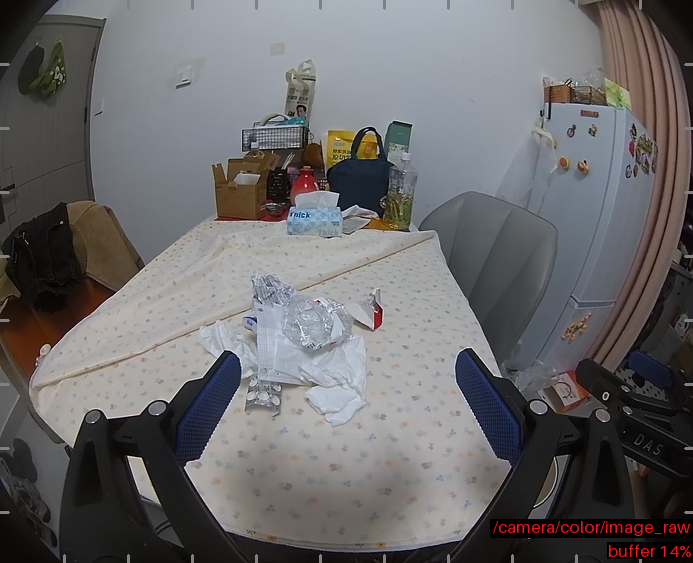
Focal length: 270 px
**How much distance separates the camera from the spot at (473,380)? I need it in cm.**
9.0

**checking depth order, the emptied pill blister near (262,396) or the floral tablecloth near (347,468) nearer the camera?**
floral tablecloth

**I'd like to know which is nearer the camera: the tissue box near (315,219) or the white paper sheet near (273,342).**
white paper sheet

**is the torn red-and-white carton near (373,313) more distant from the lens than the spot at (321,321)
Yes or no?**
yes

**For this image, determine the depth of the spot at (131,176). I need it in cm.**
105.6

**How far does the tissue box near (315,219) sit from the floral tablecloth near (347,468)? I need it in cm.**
54.1

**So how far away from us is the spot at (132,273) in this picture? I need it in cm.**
51.8

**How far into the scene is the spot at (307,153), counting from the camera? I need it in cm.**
100.3

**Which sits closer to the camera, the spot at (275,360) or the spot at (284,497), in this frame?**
spot at (284,497)

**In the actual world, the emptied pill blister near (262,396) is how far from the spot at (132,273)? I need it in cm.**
55.3

